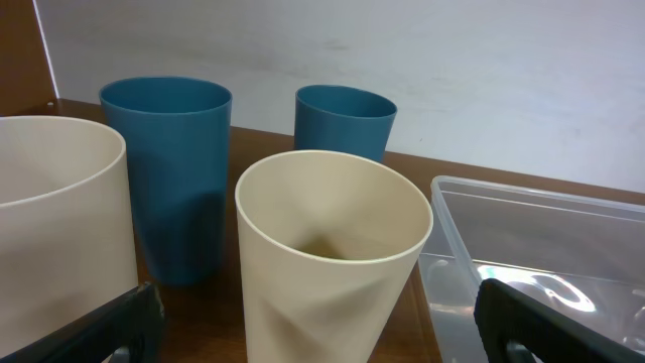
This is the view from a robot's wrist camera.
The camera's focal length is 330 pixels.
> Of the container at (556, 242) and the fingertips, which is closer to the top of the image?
The container at (556, 242)
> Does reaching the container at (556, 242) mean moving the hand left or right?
right
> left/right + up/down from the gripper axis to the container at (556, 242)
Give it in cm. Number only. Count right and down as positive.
(26.1, 14.8)
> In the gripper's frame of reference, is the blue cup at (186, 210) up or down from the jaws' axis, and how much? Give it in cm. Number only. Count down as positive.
5.8
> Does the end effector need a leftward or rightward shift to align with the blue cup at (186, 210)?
left
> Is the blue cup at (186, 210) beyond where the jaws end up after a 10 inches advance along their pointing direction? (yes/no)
No
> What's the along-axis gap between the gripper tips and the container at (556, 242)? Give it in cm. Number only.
22.6
